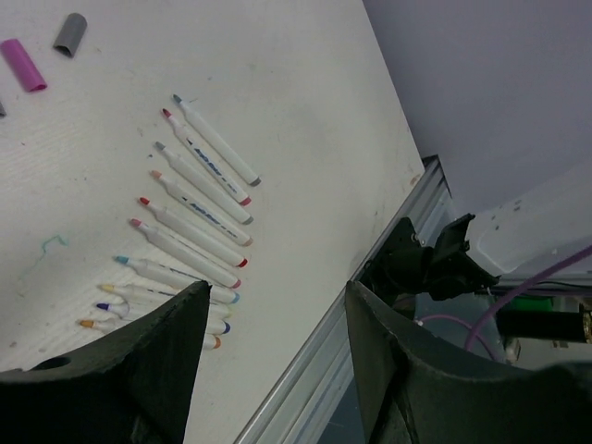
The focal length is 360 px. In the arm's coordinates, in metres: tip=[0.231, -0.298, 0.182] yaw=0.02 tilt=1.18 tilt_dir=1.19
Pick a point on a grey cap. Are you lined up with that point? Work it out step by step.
Grey cap: at (70, 34)
Spot straight below the gripper: (126, 285)
Error right in the picture ≈ -0.057 m
Error up in the picture ≈ 0.176 m
Picture right, in the arm's axes = (cos(yaw), sin(yaw)) = (cos(0.02), sin(0.02)) = (1.000, 0.020)
Picture up, in the arm's axes = (-sin(yaw), cos(yaw)) = (-0.020, 1.000)
Move = error right × picture right + error up × picture up = -0.057 × (1.000, 0.020) + 0.176 × (-0.020, 1.000) = (-0.061, 0.175) m
New position = tip + move = (0.231, -0.298) + (-0.061, 0.175) = (0.170, -0.123) m
Length of the move = √((-0.061)² + 0.175²) = 0.185 m
Lined up (within 0.02 m)? 0.185 ≥ 0.02, so no
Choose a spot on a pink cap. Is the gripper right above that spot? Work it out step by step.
Pink cap: at (31, 82)
Spot straight below the gripper: (126, 285)
Error right in the picture ≈ -0.074 m
Error up in the picture ≈ 0.131 m
Picture right, in the arm's axes = (cos(yaw), sin(yaw)) = (cos(0.02), sin(0.02)) = (1.000, 0.020)
Picture up, in the arm's axes = (-sin(yaw), cos(yaw)) = (-0.020, 1.000)
Move = error right × picture right + error up × picture up = -0.074 × (1.000, 0.020) + 0.131 × (-0.020, 1.000) = (-0.077, 0.130) m
New position = tip + move = (0.231, -0.298) + (-0.077, 0.130) = (0.154, -0.168) m
Length of the move = √((-0.077)² + 0.130²) = 0.151 m
Lined up (within 0.02 m)? 0.151 ≥ 0.02, so no
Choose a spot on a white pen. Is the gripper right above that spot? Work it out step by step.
White pen: at (228, 184)
Spot straight below the gripper: (126, 285)
Error right in the picture ≈ 0.085 m
Error up in the picture ≈ 0.096 m
Picture right, in the arm's axes = (cos(yaw), sin(yaw)) = (cos(0.02), sin(0.02)) = (1.000, 0.020)
Picture up, in the arm's axes = (-sin(yaw), cos(yaw)) = (-0.020, 1.000)
Move = error right × picture right + error up × picture up = 0.085 × (1.000, 0.020) + 0.096 × (-0.020, 1.000) = (0.083, 0.098) m
New position = tip + move = (0.231, -0.298) + (0.083, 0.098) = (0.314, -0.200) m
Length of the move = √(0.083² + 0.098²) = 0.128 m
Lined up (within 0.02 m)? 0.128 ≥ 0.02, so no
